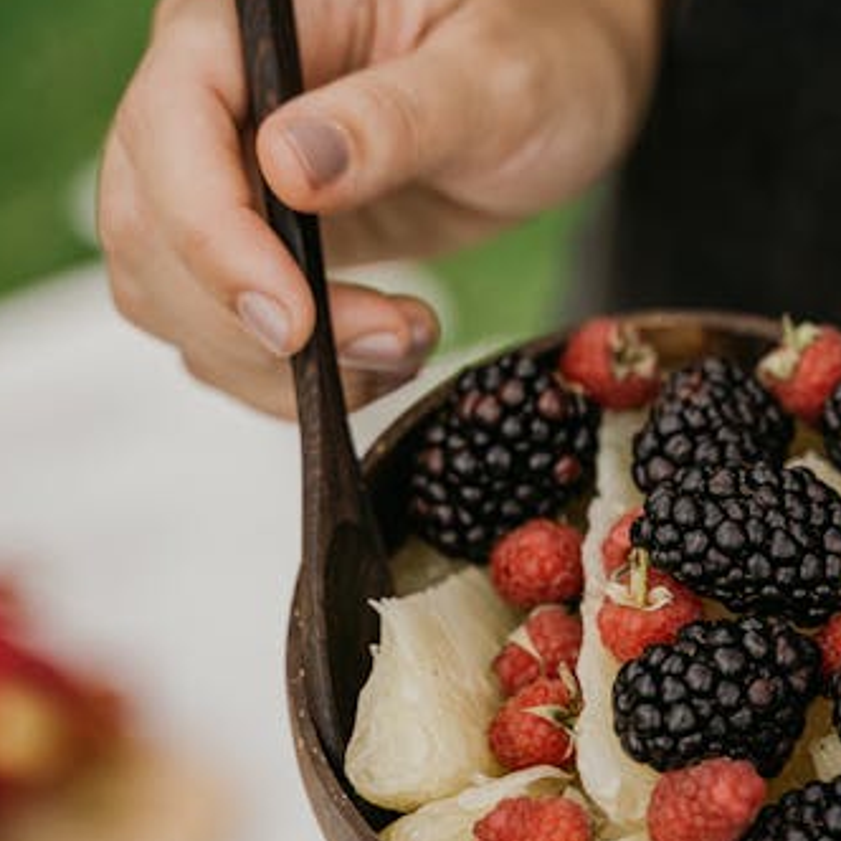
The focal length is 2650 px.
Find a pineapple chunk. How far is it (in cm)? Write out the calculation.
Location: (429, 692)
Edge pixels: (393, 806), (469, 568)
Apparent size = sqrt((469 - 393)^2 + (806 - 568)^2) = 250 px
Actual size ≈ 4.0 cm
Distance from the camera = focal length * actual size / apparent size = 2650 * 4.0 / 250 = 42.4 cm
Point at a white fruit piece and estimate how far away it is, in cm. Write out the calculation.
Location: (601, 670)
Edge pixels: (601, 421), (616, 822)
Apparent size = sqrt((616 - 601)^2 + (822 - 421)^2) = 401 px
Actual size ≈ 6.3 cm
Distance from the camera = focal length * actual size / apparent size = 2650 * 6.3 / 401 = 41.6 cm
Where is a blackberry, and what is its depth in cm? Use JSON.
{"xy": [756, 538], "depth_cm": 41.0}
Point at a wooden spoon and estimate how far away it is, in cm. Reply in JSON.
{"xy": [317, 358], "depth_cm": 46.1}
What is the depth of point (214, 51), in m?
0.48
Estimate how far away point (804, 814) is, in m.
0.40
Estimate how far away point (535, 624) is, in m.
0.44
